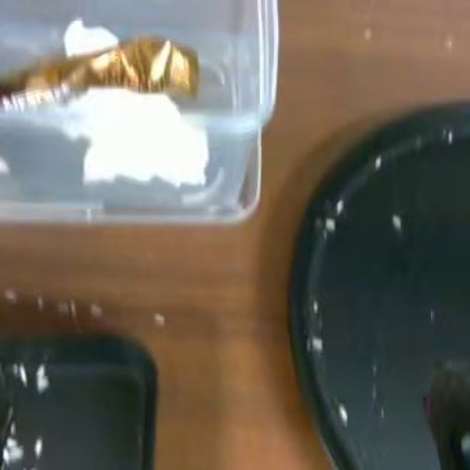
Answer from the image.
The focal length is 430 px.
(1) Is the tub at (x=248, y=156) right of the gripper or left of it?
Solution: I'd say right.
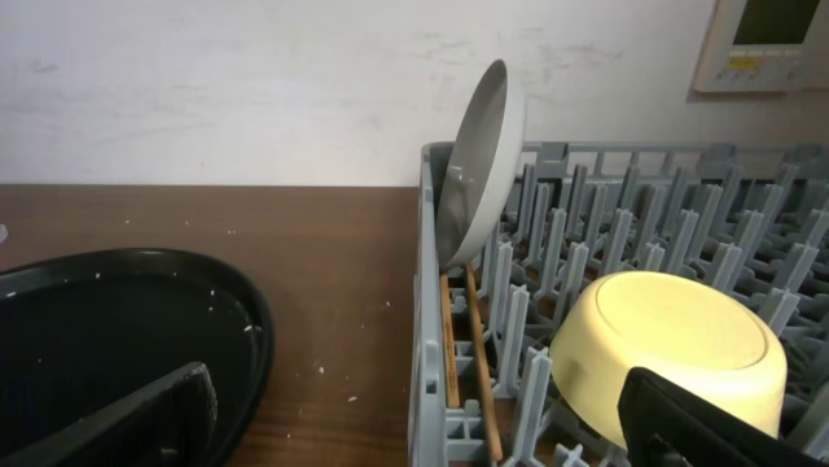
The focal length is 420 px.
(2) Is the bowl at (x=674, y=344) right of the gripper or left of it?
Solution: I'd say right.
